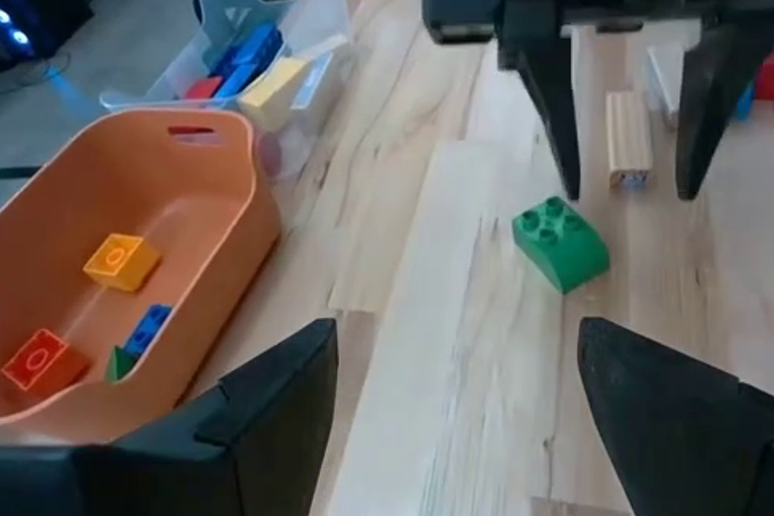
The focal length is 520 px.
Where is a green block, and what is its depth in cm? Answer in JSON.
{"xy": [558, 242], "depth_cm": 27.6}
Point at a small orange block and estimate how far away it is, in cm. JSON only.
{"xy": [47, 366], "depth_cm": 29.9}
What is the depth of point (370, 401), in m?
0.268
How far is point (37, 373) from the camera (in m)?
0.305
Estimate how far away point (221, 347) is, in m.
0.312
